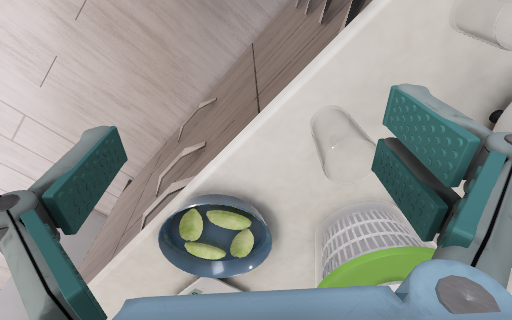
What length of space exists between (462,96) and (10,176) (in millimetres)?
2074

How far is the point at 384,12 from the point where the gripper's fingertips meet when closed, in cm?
33.0

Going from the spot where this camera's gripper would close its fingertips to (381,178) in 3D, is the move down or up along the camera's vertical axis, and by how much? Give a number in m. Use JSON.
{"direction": "down", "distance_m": 0.020}

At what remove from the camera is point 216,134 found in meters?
0.682

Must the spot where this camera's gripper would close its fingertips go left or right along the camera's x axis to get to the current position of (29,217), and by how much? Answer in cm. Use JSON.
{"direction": "left", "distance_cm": 6.1}

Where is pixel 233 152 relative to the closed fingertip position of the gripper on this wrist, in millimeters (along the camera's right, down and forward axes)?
(-36, -2, 335)

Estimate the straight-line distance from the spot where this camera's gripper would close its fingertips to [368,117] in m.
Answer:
0.358

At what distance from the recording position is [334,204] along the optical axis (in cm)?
53.7

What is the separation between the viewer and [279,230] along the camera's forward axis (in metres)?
0.573

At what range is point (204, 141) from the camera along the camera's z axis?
0.736 metres

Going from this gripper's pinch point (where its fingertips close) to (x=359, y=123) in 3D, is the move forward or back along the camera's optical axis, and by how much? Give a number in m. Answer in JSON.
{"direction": "forward", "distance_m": 0.311}

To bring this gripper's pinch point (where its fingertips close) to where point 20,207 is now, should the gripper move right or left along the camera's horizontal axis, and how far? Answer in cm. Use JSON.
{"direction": "left", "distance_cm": 6.6}

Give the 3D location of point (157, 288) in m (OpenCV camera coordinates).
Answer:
(-0.241, 0.314, 0.675)

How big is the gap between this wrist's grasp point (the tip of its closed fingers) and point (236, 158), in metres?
0.342

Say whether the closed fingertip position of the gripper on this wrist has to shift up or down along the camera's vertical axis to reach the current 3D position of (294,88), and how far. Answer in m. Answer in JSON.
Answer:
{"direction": "up", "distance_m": 0.095}

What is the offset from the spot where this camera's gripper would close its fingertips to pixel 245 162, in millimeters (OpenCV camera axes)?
(-16, 15, 346)

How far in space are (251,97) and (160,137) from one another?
0.967 metres

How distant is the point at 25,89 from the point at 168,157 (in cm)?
87.3

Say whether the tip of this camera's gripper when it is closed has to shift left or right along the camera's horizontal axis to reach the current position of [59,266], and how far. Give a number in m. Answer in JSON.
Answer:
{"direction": "left", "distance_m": 0.043}

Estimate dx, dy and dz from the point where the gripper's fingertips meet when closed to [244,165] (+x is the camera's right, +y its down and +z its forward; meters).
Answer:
(-0.018, 0.021, 0.349)
